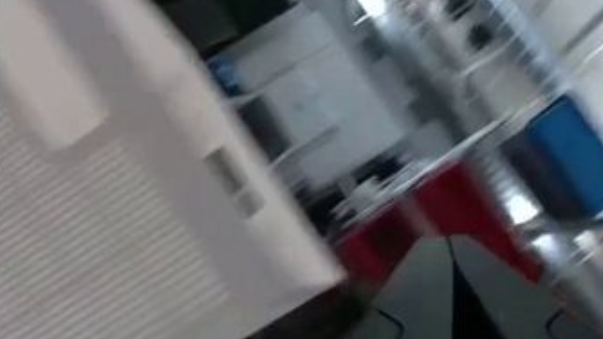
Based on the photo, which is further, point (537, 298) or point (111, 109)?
point (111, 109)

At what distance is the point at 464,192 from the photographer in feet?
7.227

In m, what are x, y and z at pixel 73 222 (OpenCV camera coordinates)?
(-0.095, 0.023, 0.266)

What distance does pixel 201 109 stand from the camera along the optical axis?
63.7cm

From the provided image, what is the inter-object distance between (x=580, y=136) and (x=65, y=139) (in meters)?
2.393

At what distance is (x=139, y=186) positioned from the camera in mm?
263

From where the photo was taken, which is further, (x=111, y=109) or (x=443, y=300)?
(x=111, y=109)

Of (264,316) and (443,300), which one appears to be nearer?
(443,300)

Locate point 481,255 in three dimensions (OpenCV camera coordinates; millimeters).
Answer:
(29, 14, 92)

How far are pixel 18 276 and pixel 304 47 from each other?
15.137 feet

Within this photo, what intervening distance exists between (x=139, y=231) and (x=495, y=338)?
0.696ft

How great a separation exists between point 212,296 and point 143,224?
0.042 m

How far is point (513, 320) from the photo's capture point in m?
0.069

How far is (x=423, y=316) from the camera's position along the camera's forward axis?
2.80 inches

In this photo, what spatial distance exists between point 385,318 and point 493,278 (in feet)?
0.067

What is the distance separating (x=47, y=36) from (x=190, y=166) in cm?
8.8

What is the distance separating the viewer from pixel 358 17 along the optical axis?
482.0 centimetres

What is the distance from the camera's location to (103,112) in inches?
10.62

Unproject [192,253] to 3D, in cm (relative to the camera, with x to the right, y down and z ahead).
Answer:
(-4.4, 3.5, 25.6)

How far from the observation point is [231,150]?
24.57 inches

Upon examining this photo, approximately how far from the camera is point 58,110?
0.898ft
